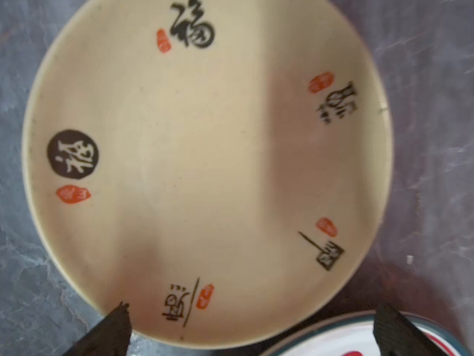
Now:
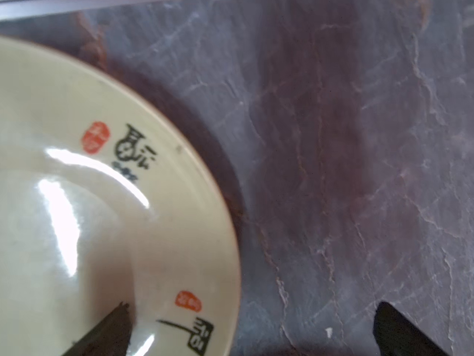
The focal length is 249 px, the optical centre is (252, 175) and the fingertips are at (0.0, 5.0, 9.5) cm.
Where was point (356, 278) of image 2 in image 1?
[438, 217]
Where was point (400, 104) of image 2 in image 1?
out of view
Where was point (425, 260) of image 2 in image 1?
out of view
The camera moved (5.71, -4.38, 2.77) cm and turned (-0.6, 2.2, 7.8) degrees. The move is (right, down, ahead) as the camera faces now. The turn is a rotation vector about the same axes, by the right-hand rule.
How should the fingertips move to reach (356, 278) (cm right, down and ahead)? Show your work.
Match in image 1: (438, 217)
Lens distortion: small
Without the rotation = (438, 217) rotated by (0.6, -2.2, -7.8) degrees = (427, 189)
Disparity in y = 189 − 278 = -89 px
Pixels from centre = 189 − 175 = 14 px
Depth = (focal length × move down − pixels from centre × move ahead) ÷ disparity = (249 × (-4.38) − 14 × 2.77) ÷ (-89) = (-1090.62 − 38.78) ÷ (-89) = -1129.4 ÷ (-89) = 12.7 cm
Right of the camera ≈ 5.3 cm
Down from the camera ≈ 4.9 cm
From the fingertips = (right, down, depth) − fingertips = (5.3, 4.9, 12.7) − (0.0, 5.0, 9.5) = (5.3, -0.1, 3.2) cm
Would the fingertips close on that exact spot? no
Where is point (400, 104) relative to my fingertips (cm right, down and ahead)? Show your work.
Match in image 1: out of view, so can't triangulate
Estimated depth ≈ 12.8 cm
Right of the camera ≈ 7.6 cm
Down from the camera ≈ -3.4 cm
From the fingertips = (right, down, depth) − fingertips = (7.6, -3.4, 12.8) − (0.0, 5.0, 9.5) = (7.6, -8.4, 3.3) cm
Would the fingertips close on that exact spot? no
